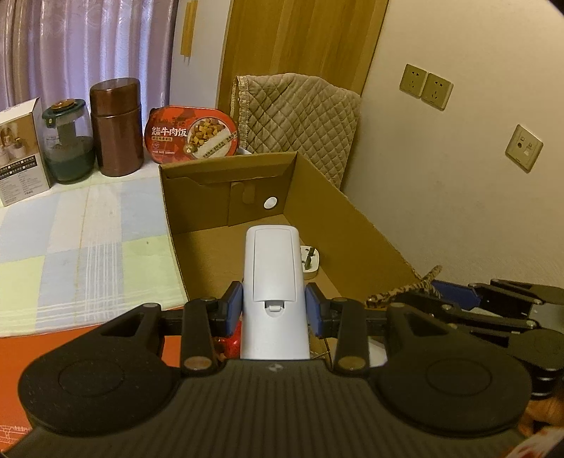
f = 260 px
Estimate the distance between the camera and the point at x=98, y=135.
426mm
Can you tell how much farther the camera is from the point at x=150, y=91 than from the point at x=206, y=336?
1112mm
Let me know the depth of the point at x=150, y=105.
1237mm
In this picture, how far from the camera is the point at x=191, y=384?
51mm
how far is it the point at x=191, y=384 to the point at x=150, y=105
1534mm
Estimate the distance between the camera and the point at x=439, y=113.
594mm
